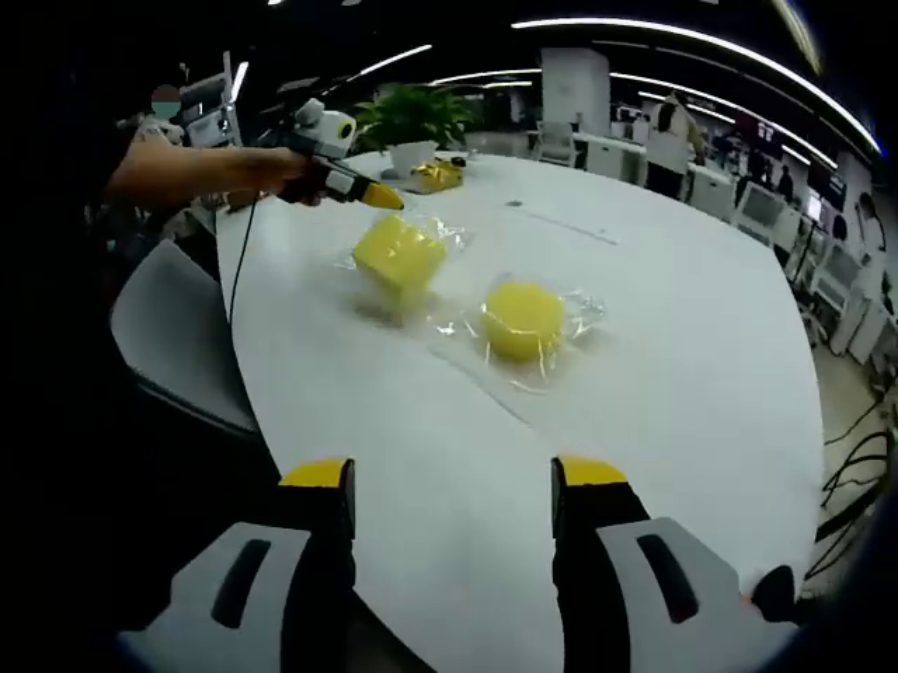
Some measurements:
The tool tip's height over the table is 0.08 m.
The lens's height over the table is 0.21 m.
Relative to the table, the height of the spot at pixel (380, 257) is 0.06 m.
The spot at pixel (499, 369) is 0.00 m above the table.
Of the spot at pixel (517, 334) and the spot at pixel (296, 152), the spot at pixel (296, 152) is higher.
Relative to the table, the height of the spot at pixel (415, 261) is 0.05 m.
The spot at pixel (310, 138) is 0.21 m above the table.
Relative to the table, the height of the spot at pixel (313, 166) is 0.17 m.
